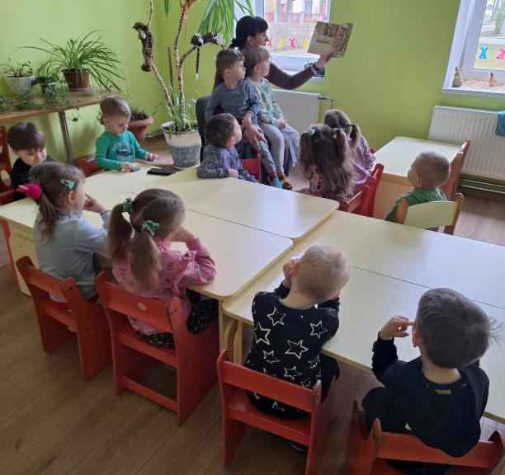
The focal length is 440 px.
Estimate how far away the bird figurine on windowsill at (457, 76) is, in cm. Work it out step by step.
Edge pixels: (458, 67), (454, 87)
Real size ~ 17.9 cm
Size in pixels = sqrt((458 - 454)**2 + (87 - 67)**2) = 20 px
Depth = focal length * real size / size in pixels = 440 * 17.9 / 20 = 393.8 cm
